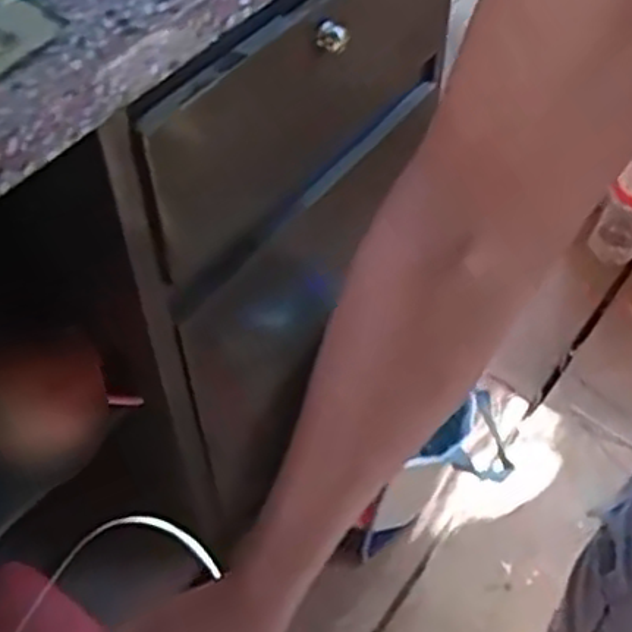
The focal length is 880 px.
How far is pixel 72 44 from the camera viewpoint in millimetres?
554

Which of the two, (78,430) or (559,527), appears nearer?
(78,430)

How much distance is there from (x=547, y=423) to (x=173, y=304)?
2.462 ft

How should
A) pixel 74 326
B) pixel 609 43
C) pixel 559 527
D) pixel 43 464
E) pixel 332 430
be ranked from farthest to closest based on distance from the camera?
pixel 559 527 → pixel 74 326 → pixel 43 464 → pixel 332 430 → pixel 609 43

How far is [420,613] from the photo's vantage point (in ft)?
4.106

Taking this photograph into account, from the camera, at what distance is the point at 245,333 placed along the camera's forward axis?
1.114 metres

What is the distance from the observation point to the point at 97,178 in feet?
2.843

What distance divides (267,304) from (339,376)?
2.322 feet

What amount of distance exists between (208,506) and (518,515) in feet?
1.698

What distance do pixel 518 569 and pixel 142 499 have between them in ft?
1.905

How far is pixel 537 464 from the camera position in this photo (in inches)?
53.70

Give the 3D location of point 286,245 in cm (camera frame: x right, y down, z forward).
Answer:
(-3.5, -8.9, 109.3)

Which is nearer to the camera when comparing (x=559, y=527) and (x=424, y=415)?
(x=424, y=415)

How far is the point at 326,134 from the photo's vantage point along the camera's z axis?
877 mm

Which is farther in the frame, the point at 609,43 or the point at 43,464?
the point at 43,464

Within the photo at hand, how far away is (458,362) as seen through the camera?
17.11 inches

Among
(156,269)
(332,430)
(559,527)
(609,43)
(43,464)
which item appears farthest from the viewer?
(559,527)

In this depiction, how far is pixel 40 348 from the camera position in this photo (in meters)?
0.962

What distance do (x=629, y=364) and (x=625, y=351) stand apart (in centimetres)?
2.4

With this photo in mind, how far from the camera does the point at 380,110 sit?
0.957 metres

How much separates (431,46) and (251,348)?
426 millimetres

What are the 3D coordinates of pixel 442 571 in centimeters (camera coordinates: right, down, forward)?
(18.2, 36.1, 128.6)

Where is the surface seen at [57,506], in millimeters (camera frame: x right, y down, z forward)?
(-255, 187, 907)
